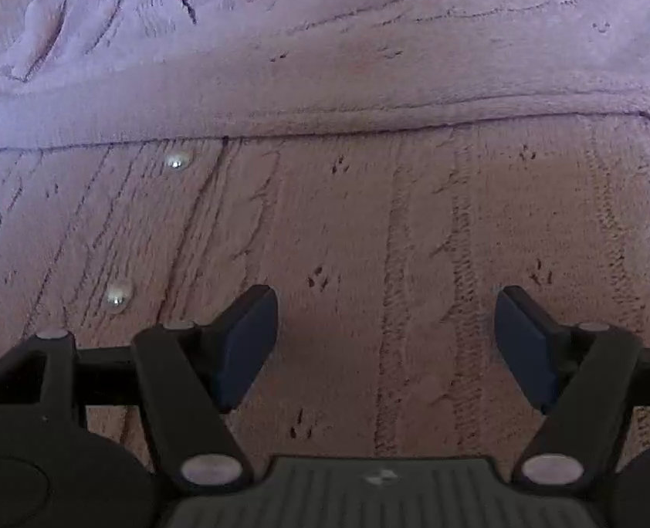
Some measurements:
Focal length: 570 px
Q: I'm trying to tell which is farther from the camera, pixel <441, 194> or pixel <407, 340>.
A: Pixel <441, 194> is farther.
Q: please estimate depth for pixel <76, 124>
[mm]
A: I'd estimate 280 millimeters.
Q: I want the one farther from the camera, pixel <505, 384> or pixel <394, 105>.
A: My answer is pixel <394, 105>.
